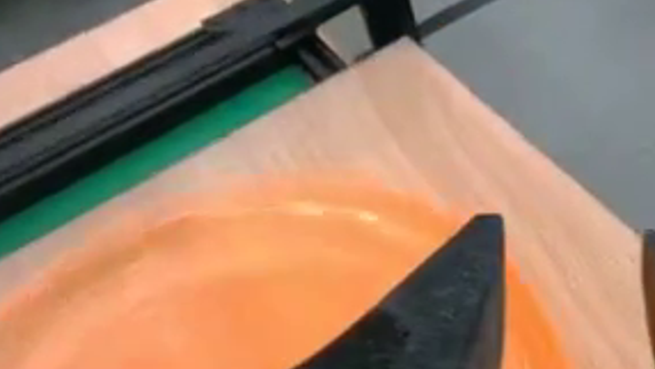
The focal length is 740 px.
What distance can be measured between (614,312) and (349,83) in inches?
5.20

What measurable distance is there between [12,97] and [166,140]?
157 mm

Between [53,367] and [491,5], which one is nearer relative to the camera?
[53,367]

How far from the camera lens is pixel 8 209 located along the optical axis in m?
0.50

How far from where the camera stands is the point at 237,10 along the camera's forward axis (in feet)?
1.84

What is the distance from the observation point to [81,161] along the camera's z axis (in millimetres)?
503

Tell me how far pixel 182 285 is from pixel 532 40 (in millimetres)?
1581

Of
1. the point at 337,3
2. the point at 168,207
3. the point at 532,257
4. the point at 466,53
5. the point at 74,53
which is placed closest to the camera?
the point at 532,257

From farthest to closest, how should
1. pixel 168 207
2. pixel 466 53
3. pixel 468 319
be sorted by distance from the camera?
pixel 466 53 → pixel 168 207 → pixel 468 319

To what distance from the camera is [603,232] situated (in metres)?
0.18

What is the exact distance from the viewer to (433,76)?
0.822 ft

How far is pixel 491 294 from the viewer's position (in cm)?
8.2

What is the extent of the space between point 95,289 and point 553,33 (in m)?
1.60

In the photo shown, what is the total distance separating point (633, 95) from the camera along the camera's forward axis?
1.45 metres

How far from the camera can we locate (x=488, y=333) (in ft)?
0.27

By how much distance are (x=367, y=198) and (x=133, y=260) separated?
0.07m

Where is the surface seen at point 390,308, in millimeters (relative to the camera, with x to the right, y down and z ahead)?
(7, 12, 77)

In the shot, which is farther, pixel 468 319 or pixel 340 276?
pixel 340 276

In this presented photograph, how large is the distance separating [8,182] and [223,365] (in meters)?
0.36

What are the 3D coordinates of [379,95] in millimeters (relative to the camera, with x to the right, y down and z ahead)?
(18, -30, 254)

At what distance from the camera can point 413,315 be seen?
0.247 feet

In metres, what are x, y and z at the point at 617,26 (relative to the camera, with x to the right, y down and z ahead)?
(0.664, -0.362, 1.597)

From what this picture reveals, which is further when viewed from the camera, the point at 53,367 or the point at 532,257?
the point at 53,367
